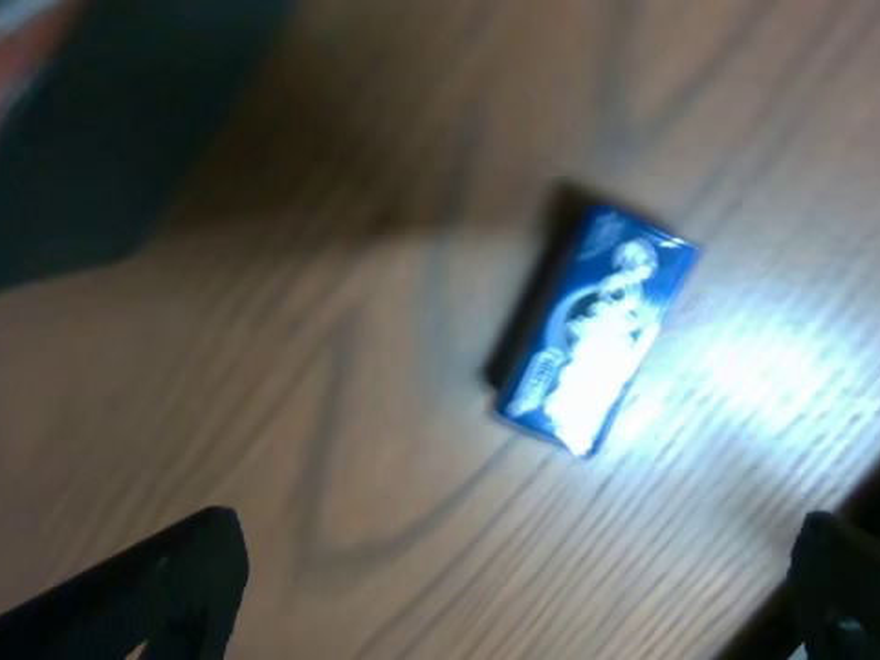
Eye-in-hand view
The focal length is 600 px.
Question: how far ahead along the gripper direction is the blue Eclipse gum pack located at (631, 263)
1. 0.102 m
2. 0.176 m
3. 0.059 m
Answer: 1. 0.102 m

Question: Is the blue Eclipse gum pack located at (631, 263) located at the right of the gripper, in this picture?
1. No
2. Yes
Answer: 2. Yes

